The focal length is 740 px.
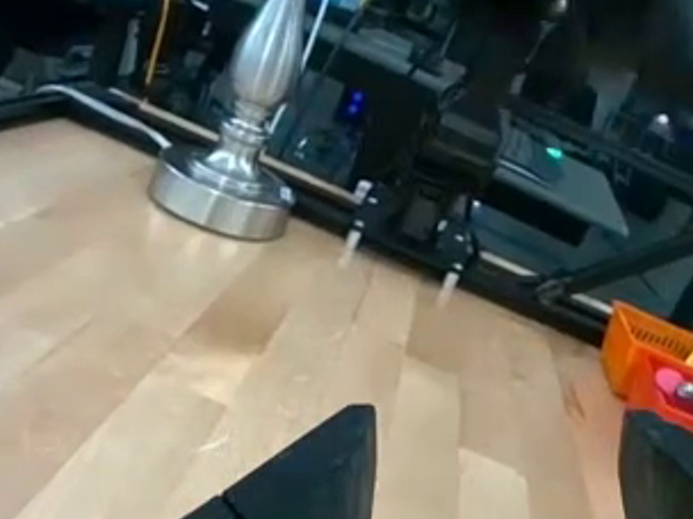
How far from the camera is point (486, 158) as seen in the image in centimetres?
69.8

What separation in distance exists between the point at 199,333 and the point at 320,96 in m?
0.77

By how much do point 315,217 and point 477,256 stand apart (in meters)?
0.18

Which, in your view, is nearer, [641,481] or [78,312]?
[641,481]

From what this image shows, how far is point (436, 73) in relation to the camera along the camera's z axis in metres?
1.18

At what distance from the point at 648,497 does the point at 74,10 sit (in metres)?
2.47

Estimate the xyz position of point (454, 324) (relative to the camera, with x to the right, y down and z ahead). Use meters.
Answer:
(0.099, 0.059, 0.663)

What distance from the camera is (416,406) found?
497 mm

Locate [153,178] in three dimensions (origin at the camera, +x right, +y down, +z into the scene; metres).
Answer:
(-0.165, -0.069, 0.667)

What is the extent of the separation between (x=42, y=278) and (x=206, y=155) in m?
0.23

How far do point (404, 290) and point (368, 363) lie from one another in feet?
0.57

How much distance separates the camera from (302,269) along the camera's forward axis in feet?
2.12

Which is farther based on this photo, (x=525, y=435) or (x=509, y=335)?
(x=509, y=335)

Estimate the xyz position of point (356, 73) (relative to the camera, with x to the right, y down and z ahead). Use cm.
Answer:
(1.9, -28.2, 115.5)

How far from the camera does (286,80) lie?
656 mm

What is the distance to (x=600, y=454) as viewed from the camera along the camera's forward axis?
1.749 ft

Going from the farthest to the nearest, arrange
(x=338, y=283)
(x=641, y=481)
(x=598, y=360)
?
1. (x=598, y=360)
2. (x=338, y=283)
3. (x=641, y=481)

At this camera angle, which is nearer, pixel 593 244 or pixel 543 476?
pixel 543 476

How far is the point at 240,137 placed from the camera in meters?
0.67

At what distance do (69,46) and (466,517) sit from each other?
229.7 centimetres

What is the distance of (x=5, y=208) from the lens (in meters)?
0.54

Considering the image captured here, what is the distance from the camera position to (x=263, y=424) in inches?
16.27

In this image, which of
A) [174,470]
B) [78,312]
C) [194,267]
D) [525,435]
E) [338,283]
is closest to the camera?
[174,470]
